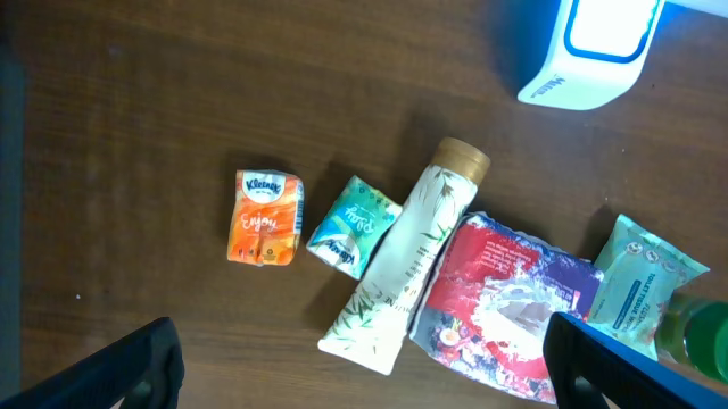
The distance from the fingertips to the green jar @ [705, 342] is 35.4 cm.
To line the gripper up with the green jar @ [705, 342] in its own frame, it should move 27.8 cm to the right and 16.0 cm down.
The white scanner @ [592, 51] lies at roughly 30.6 cm from the camera.
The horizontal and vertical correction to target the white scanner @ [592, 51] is 19.0 cm to the right and 5.3 cm up.
